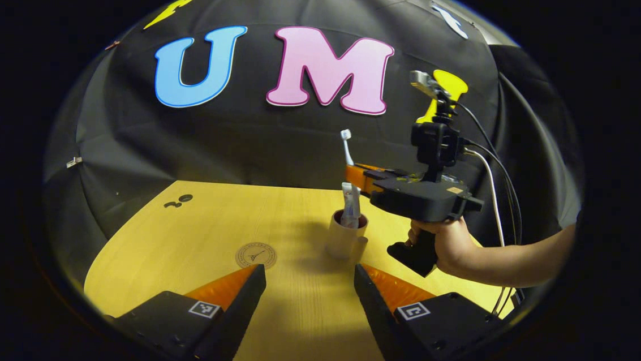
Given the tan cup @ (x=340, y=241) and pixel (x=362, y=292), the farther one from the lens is the tan cup @ (x=340, y=241).
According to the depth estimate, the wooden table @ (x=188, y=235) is 14.1 inches from the camera.
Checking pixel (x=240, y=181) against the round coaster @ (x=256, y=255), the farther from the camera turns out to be pixel (x=240, y=181).
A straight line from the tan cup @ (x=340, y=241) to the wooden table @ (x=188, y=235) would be 15.2 inches long.
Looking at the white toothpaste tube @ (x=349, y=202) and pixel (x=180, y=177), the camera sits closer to the white toothpaste tube @ (x=349, y=202).
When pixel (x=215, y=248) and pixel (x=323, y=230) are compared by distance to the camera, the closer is pixel (x=215, y=248).
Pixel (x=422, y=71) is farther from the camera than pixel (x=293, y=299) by 6.7 inches.
